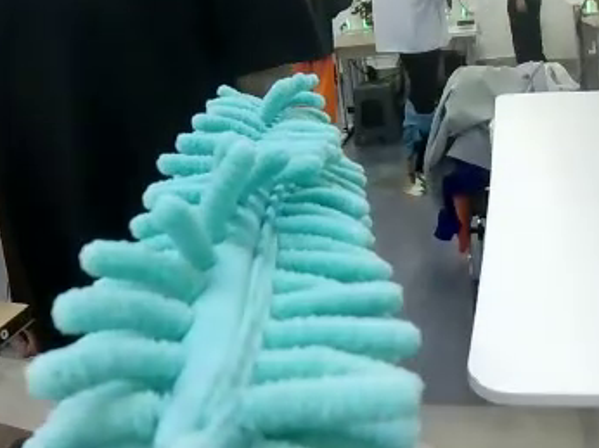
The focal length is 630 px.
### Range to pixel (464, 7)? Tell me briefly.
389.6 cm.

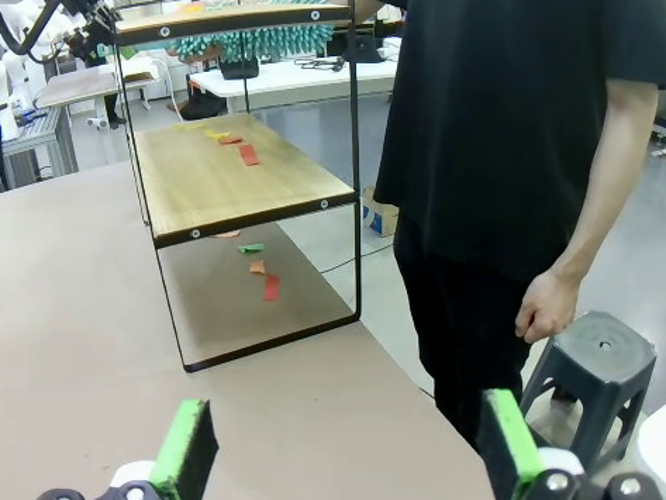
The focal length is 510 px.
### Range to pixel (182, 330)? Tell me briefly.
57.7 cm.

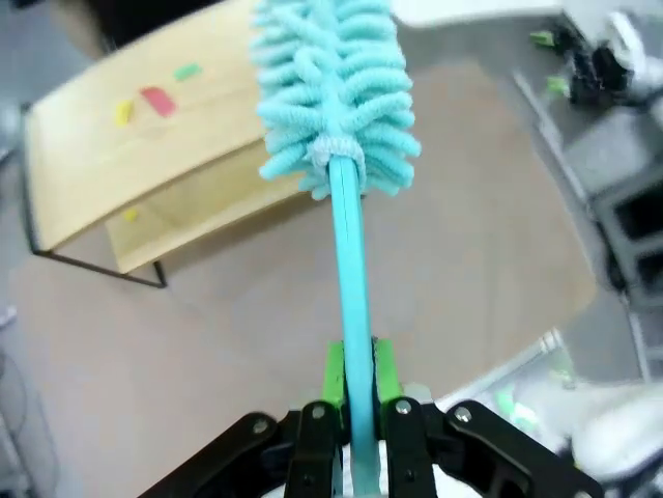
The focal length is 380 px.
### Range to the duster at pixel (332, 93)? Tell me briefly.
12.8 cm.

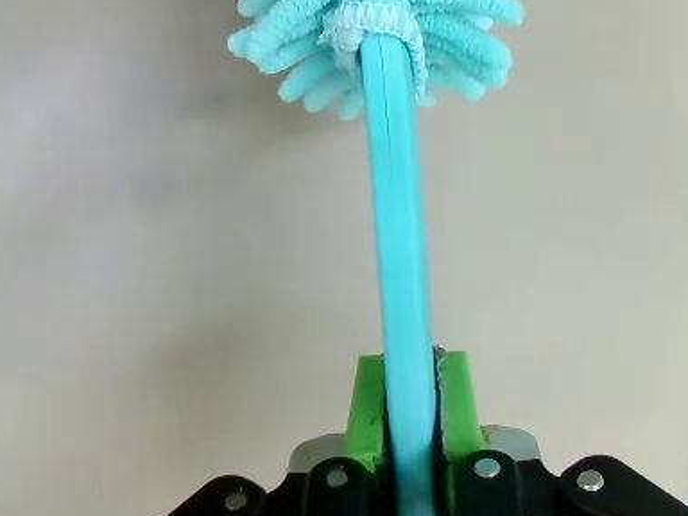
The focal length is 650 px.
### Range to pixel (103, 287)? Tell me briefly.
25.2 cm.

